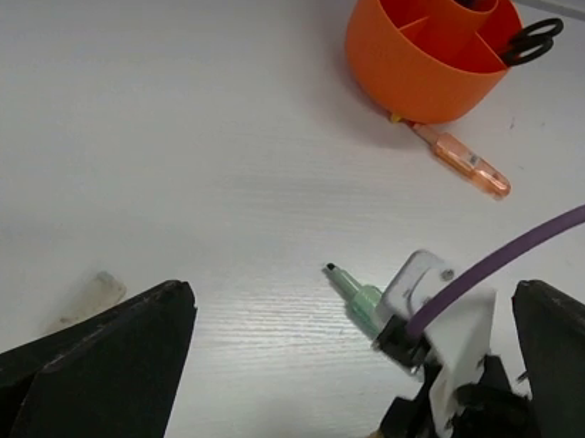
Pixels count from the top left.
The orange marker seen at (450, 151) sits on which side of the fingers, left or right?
Right.

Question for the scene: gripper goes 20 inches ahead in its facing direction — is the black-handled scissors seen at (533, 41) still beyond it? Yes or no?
No.

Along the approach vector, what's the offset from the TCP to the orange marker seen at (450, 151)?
300 millimeters.

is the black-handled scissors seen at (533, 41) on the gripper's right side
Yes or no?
Yes.

